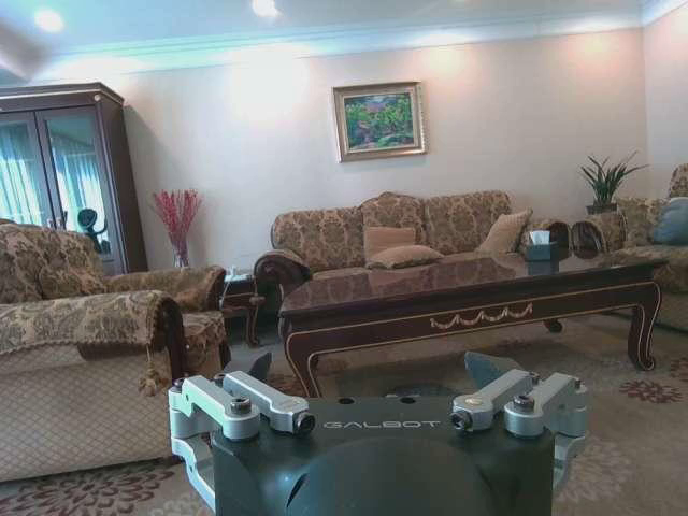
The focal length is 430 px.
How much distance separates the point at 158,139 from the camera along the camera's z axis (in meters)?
3.666

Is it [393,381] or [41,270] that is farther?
[393,381]

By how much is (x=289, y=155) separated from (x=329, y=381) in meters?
2.242

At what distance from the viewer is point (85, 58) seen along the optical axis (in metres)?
3.552

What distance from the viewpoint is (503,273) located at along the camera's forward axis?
1.964 m

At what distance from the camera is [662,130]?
3.921 metres

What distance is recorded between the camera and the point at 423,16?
12.172ft

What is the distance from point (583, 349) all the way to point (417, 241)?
1636 millimetres

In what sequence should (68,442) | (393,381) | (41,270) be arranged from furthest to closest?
(393,381), (41,270), (68,442)

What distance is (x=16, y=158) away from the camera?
3.238 m

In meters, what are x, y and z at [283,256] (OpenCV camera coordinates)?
(-0.436, -0.052, 2.951)

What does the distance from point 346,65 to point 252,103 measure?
912 millimetres

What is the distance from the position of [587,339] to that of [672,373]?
0.577 meters

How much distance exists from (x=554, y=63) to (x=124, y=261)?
4.201 metres

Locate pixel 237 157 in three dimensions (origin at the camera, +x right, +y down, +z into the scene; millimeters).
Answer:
(-964, -942, 3743)

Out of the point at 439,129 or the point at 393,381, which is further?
the point at 439,129

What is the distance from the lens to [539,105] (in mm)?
3963

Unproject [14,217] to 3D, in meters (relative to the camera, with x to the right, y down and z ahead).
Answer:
(-2.540, -0.355, 3.215)

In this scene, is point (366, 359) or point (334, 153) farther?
point (334, 153)

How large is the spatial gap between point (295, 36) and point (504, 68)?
1.941 metres

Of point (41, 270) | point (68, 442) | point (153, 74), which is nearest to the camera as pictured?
point (68, 442)

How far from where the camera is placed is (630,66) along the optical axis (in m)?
4.023

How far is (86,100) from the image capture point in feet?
10.424
